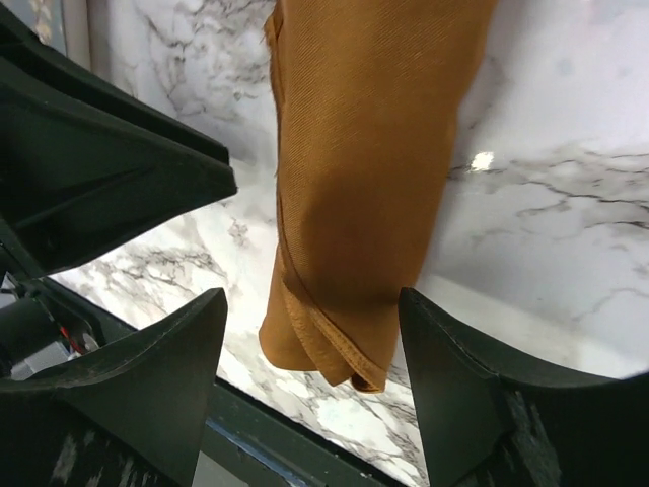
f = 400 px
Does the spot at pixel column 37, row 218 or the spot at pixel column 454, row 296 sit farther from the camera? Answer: The spot at pixel column 454, row 296
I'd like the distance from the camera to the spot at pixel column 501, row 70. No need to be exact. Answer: About 118 mm
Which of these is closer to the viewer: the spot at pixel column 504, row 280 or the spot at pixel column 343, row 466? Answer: The spot at pixel column 504, row 280
